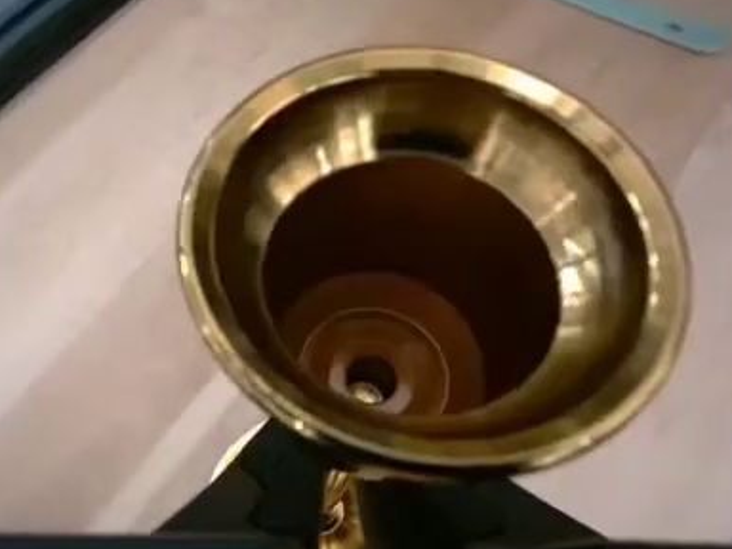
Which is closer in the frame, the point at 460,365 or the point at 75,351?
the point at 460,365

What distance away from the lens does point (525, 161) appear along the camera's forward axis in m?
0.086

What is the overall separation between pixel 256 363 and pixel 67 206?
0.194 m

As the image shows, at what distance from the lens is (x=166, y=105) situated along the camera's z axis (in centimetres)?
25.0

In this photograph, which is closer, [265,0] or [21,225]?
[21,225]

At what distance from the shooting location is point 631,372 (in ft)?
0.223

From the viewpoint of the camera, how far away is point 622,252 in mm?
79

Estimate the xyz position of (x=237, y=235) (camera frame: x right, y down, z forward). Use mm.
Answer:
(-16, -5, 75)

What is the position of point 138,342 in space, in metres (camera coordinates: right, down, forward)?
(-0.077, 0.023, 0.199)

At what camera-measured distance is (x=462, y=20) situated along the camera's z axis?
0.288 m

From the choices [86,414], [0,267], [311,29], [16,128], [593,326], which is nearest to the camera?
[593,326]

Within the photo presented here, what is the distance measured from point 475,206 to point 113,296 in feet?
0.515

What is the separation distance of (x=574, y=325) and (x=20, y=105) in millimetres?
247

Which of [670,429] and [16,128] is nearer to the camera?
[670,429]

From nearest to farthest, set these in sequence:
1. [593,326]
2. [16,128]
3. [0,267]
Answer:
[593,326] < [0,267] < [16,128]

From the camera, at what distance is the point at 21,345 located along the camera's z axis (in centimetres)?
19.4

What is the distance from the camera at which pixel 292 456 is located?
7.4 cm

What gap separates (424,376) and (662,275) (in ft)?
0.117

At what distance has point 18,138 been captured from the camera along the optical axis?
0.235 meters

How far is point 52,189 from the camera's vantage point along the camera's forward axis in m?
0.225

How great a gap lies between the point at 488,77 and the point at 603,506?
0.506ft

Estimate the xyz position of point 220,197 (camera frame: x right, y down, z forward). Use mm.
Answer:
(-17, -9, 70)

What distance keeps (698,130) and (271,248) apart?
239 mm
